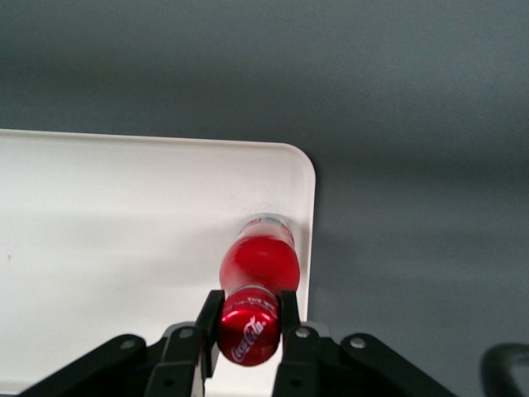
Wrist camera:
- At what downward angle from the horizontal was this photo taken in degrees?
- 88°
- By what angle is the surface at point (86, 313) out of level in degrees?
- 0°
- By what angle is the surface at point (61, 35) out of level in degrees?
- 0°
